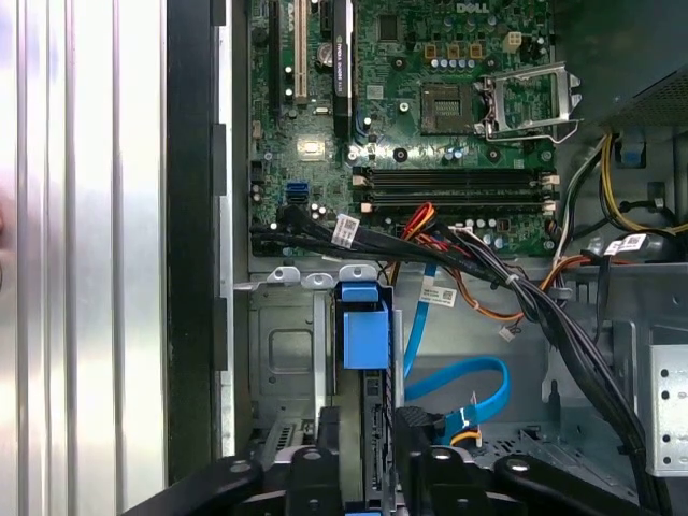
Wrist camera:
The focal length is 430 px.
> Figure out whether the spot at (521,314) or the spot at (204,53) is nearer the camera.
Depth-wise, of the spot at (204,53) and the spot at (521,314), the nearer is the spot at (204,53).
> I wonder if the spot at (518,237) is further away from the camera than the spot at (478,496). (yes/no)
Yes.
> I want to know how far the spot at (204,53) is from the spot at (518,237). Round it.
As the crow flies, the spot at (204,53) to the spot at (518,237) is 0.27 m.
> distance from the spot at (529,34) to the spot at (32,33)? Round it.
Between the spot at (529,34) and the spot at (32,33), the distance is 0.41 m.
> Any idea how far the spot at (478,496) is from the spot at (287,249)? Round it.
Taking depth into account, the spot at (478,496) and the spot at (287,249) are 0.26 m apart.
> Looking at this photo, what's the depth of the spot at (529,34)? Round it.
Judging by eye, the spot at (529,34) is 0.35 m from the camera.
